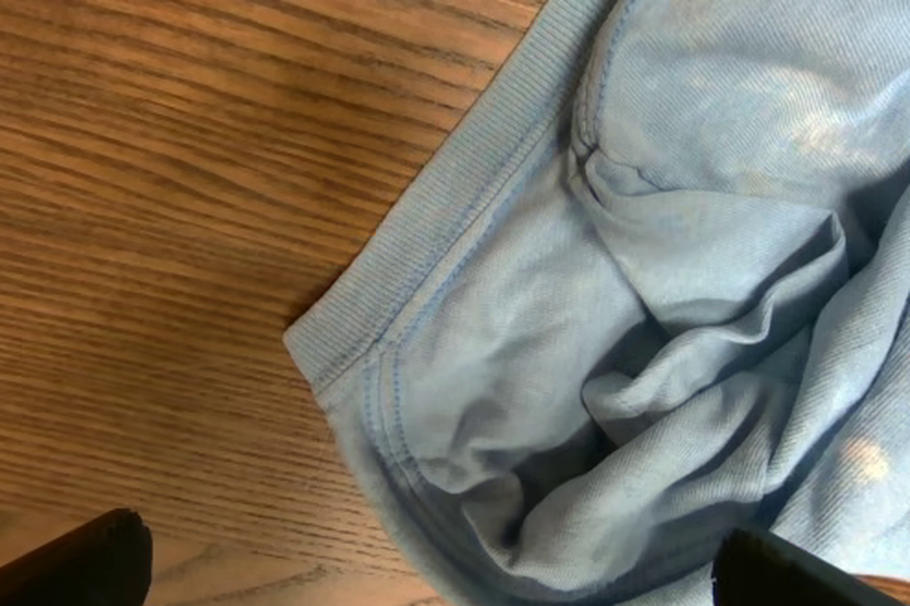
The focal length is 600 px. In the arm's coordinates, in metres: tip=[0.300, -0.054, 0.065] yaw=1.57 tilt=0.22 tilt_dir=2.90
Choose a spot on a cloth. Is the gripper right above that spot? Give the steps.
Cloth: at (571, 279)
Spot straight below the gripper: (420, 397)
Error right in the image ≈ 0.039 m
Error up in the image ≈ 0.033 m
Image right, in the arm's axes = (cos(yaw), sin(yaw)) = (cos(1.57), sin(1.57)) = (0.001, 1.000)
Image up, in the arm's axes = (-sin(yaw), cos(yaw)) = (-1.000, 0.001)
Move = error right × image right + error up × image up = 0.039 × (0.001, 1.000) + 0.033 × (-1.000, 0.001) = (-0.033, 0.039) m
Target = tip + move = (0.300, -0.054) + (-0.033, 0.039) = (0.267, -0.015) m
Length of the move = √((-0.033)² + 0.039²) = 0.051 m
Lined up (within 0.02 m)? 0.051 ≥ 0.02, so no
